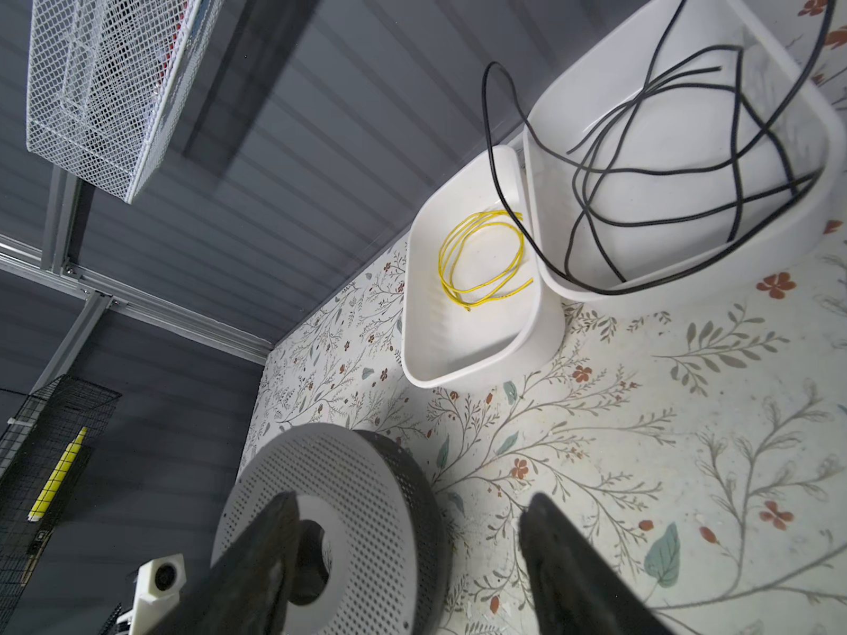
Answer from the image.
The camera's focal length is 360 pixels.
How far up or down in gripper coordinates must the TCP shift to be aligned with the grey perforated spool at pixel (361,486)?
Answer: Down 5.9 inches
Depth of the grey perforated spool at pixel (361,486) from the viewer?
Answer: 10.8 inches
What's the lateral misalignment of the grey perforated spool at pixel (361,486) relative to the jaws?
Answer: Left 1.4 inches
